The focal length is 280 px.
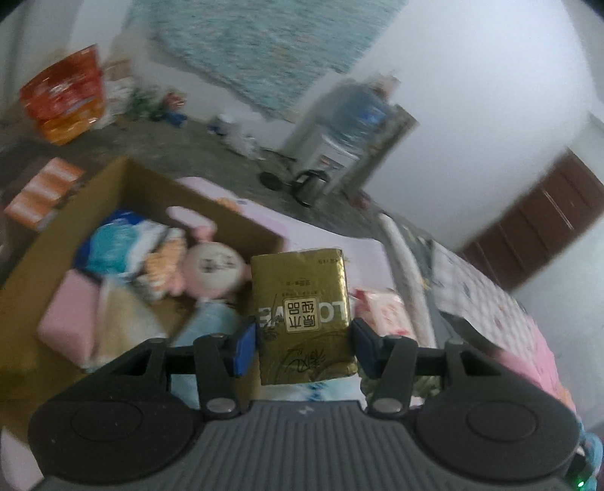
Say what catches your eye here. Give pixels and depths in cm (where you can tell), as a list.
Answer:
- checked cover (471, 295): 83.6 cm
- pink plush doll (211, 268): 36.9 cm
- water dispenser (339, 147)
- kettle (310, 185): 157.6 cm
- cardboard box (158, 181): 35.8 cm
- gold tissue pack (302, 302): 12.9 cm

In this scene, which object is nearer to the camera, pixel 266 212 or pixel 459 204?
pixel 266 212

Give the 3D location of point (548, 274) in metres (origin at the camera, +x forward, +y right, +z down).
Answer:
(1.969, 2.338, 0.156)

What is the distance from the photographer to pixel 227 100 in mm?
1472

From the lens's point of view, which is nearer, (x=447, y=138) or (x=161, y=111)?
(x=161, y=111)

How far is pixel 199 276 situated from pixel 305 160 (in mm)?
1461

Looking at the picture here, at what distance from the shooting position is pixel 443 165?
6.541 ft

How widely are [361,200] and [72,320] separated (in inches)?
78.60

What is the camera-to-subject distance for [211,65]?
125.9 centimetres

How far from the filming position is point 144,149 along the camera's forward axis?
113.5cm

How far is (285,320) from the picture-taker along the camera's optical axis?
127 millimetres

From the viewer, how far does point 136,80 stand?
3.892 ft

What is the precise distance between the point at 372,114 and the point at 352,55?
398mm

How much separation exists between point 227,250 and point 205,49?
145.1 centimetres

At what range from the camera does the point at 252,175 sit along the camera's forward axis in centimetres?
151.9

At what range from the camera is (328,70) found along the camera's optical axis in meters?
1.405

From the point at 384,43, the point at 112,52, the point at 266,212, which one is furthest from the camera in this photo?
the point at 384,43

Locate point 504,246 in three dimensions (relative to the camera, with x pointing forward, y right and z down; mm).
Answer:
(2401, 2052, -114)
